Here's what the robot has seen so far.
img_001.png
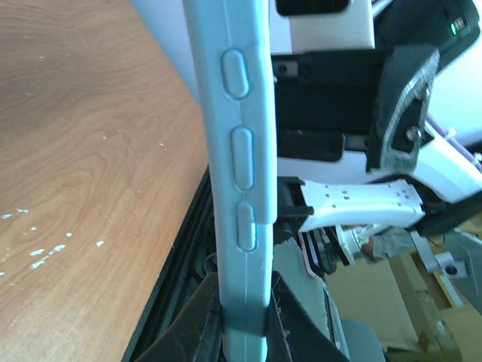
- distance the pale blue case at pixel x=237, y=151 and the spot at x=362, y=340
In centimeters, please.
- Taking depth into account, the pale blue case at pixel x=237, y=151 and the spot at x=362, y=340 are 152.8 cm apart.
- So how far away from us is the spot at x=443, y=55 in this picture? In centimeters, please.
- Measured from the camera, the spot at x=443, y=55 is 22.2 cm away.
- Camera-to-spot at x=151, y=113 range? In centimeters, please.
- The camera sees the spot at x=151, y=113 at a depth of 46.4 cm.
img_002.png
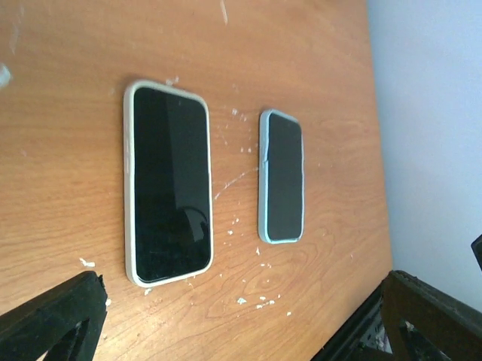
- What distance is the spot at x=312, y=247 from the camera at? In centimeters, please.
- The image puts the spot at x=312, y=247 at a depth of 40.9 cm.
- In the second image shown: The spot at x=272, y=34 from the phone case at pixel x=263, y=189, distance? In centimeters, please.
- The Euclidean distance from the spot at x=272, y=34 to the phone case at pixel x=263, y=189 measures 20.0 cm.
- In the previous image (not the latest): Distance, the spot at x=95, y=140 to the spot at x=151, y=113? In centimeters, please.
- A straight line from the spot at x=95, y=140 to the spot at x=151, y=113 would be 14.4 cm long.
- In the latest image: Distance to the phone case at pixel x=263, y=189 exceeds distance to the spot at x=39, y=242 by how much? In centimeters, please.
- With the spot at x=39, y=242 set to zero depth, the phone case at pixel x=263, y=189 sits at 15.0 cm.
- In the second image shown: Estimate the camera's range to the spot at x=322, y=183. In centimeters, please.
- The z-distance from the camera to the spot at x=322, y=183 is 44.1 cm.
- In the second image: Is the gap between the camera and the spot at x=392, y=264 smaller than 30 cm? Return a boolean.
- false
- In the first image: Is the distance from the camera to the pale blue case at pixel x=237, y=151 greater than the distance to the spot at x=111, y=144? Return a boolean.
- false
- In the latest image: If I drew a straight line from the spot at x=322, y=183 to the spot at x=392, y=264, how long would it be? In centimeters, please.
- The distance of the spot at x=322, y=183 from the spot at x=392, y=264 is about 38.1 cm.
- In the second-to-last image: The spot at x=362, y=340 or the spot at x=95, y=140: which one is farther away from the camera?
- Checking the spot at x=362, y=340 against the spot at x=95, y=140, the farther from the camera turns out to be the spot at x=362, y=340.
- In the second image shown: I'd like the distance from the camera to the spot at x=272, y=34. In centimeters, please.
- The spot at x=272, y=34 sits 37.0 cm from the camera.
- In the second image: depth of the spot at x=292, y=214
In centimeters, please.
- The spot at x=292, y=214 appears at a camera distance of 35.2 cm.
